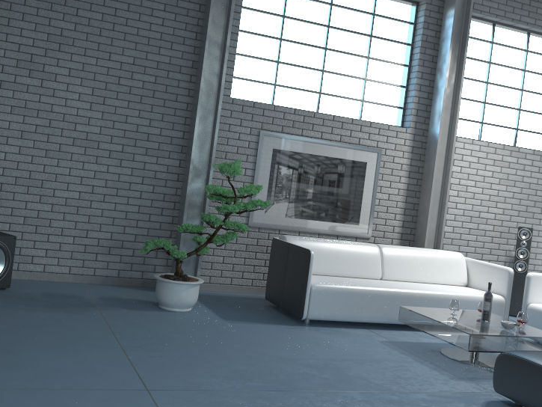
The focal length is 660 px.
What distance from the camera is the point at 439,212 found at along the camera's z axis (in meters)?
7.63

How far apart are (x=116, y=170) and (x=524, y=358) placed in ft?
13.1

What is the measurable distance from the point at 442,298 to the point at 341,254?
103 centimetres

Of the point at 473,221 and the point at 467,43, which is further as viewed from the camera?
the point at 473,221

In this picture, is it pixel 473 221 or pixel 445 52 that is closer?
pixel 445 52

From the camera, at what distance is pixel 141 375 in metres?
3.85

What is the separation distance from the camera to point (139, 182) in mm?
6501

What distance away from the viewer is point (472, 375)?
4.88 m

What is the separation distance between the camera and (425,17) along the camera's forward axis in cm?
761

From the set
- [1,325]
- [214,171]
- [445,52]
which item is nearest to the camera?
[1,325]

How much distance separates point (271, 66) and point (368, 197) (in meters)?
1.81

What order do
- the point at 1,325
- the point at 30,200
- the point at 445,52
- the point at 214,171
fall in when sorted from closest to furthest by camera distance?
the point at 1,325 < the point at 30,200 < the point at 214,171 < the point at 445,52

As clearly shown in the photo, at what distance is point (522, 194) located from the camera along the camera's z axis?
329 inches

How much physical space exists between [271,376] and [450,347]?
218 cm

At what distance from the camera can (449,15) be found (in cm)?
747

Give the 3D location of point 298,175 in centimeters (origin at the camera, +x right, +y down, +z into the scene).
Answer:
(30, -30, 714)

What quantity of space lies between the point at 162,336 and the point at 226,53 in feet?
9.65

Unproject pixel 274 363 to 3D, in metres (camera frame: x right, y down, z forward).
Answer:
(0.02, 1.07, 4.48)

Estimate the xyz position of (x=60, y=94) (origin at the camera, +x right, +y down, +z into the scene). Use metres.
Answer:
(-1.99, -1.02, 6.14)

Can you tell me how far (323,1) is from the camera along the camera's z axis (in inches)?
288

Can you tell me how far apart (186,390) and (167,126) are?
343 centimetres

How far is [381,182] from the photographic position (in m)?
7.56

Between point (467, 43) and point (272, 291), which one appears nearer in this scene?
point (272, 291)
